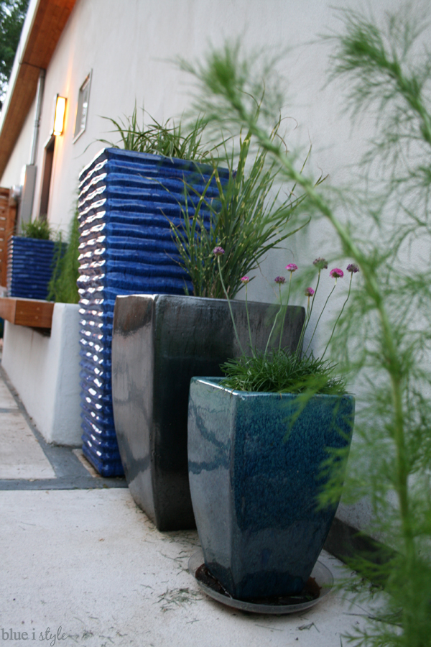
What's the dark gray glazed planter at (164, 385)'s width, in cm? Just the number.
41.8

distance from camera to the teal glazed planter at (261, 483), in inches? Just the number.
58.2

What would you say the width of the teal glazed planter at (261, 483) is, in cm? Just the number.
25.3

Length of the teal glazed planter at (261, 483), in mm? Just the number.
385

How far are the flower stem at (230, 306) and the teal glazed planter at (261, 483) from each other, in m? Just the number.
0.450

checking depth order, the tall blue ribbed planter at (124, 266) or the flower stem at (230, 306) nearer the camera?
flower stem

